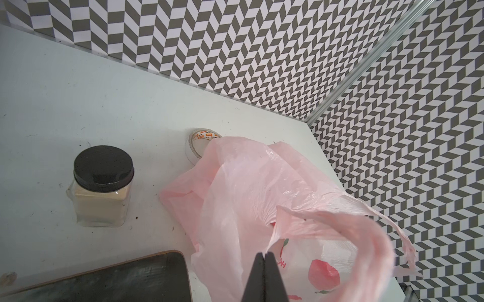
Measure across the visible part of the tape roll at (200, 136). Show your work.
True size: about 8.0 cm
Opposite edges: (186, 156), (210, 130)
Size in the image = sqrt((210 - 186)^2 + (156 - 130)^2) = 35 px
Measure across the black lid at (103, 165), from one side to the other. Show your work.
True size: about 4.3 cm
Opposite edges: (103, 145), (103, 192)
Size in the image = 192 - 145 = 47 px
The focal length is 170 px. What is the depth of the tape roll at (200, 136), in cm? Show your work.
Distance = focal length * true size / size in the image = 170 * 8.0 / 35 = 38.9 cm
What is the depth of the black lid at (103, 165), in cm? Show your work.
Distance = focal length * true size / size in the image = 170 * 4.3 / 47 = 15.6 cm
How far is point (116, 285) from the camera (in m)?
0.18
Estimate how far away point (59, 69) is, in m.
0.29
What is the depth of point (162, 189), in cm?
28.1
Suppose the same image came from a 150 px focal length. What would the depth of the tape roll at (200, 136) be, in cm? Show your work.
Distance = focal length * true size / size in the image = 150 * 8.0 / 35 = 34.3 cm
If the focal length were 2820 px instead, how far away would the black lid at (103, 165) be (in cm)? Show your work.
Distance = focal length * true size / size in the image = 2820 * 4.3 / 47 = 258.0 cm
